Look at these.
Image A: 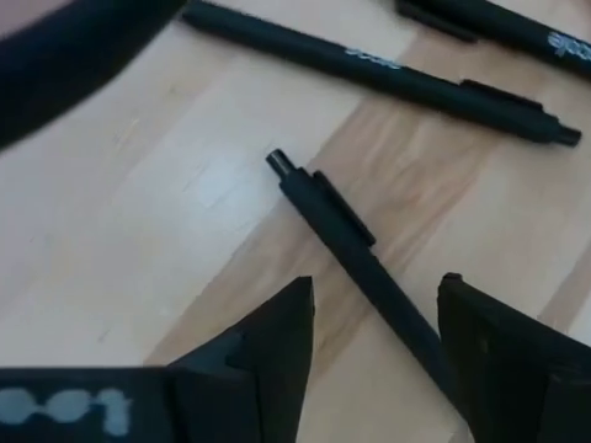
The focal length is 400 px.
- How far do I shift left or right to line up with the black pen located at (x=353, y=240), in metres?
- left by 0.007 m
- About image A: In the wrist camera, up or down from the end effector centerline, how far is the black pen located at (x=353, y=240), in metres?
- up by 0.009 m
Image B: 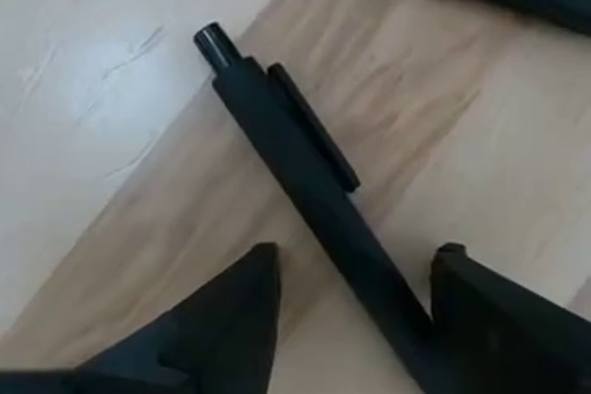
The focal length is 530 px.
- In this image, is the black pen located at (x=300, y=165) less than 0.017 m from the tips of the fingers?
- no
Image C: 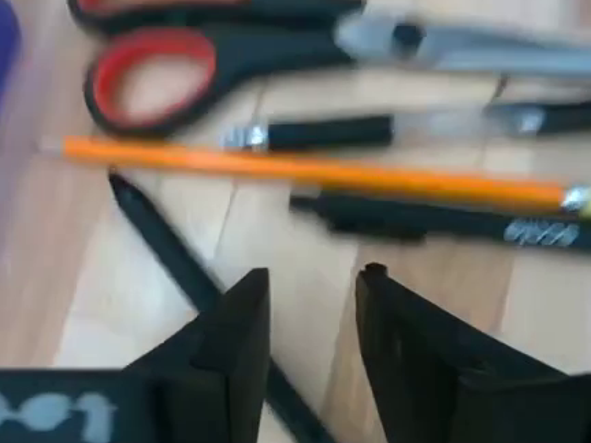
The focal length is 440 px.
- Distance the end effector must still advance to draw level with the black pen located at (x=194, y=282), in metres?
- 0.025 m
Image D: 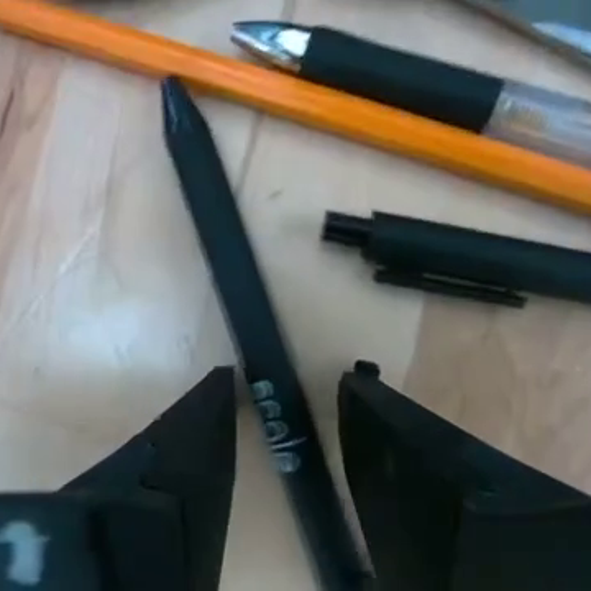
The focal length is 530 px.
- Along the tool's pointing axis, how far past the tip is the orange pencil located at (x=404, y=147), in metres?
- 0.008 m
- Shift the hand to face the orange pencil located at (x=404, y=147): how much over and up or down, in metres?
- right by 0.021 m, then up by 0.048 m
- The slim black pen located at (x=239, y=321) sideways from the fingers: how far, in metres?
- left by 0.011 m
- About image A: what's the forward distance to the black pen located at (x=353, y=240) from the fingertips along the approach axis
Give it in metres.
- 0.018 m
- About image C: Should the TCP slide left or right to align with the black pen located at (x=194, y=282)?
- left
